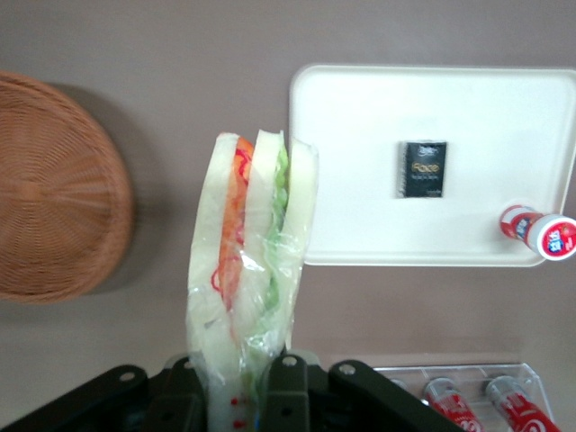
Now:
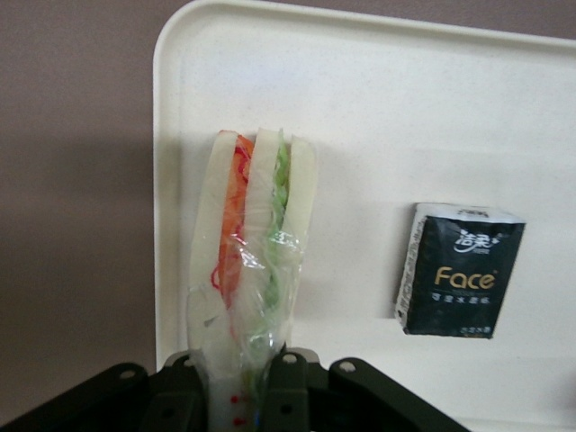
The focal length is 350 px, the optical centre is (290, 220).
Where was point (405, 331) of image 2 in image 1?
[403, 197]
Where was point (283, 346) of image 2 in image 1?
on the gripper
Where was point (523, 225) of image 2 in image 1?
[446, 143]
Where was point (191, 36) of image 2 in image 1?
[303, 80]
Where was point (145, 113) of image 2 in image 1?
[284, 113]
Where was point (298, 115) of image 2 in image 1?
[348, 108]
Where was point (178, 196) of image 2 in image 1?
hidden
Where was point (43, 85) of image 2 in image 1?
[242, 105]
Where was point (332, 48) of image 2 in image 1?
[361, 79]
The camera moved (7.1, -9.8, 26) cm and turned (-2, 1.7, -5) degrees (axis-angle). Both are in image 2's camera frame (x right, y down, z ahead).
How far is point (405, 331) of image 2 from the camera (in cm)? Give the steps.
In image 1: (403, 197)
Lens distortion: small
Without the rotation = (403, 197) rotated by (2, -1.7, 5) degrees = (394, 194)
Shift in y = 194 - 331 = -137 px
Pixels from centre = 194 - 220 = -26 px
Depth = (focal length * move down - pixels from centre * move ahead) / shift = (350 * (-9.8) - (-26) * 26) / (-137) = (-3430 - (-676)) / (-137) = -2754 / (-137) = 20.1 cm
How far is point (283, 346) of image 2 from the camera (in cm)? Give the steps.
In image 1: it moves with the camera, so can't triangulate
Depth: about 12.9 cm
